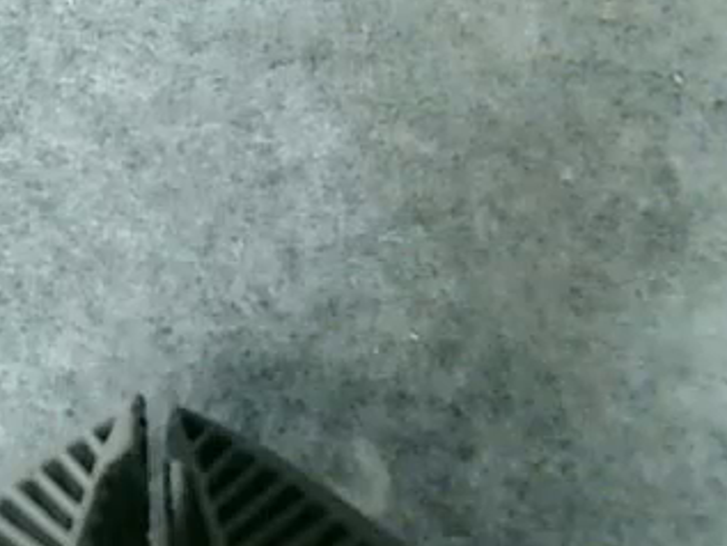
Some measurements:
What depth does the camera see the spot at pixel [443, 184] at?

17.1cm.

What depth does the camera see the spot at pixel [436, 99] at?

17.4cm.

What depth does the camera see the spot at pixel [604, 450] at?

16.3cm.

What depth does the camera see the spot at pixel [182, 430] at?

12.4cm.

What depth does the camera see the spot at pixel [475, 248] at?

16.8cm.

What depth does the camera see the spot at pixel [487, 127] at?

17.4cm.

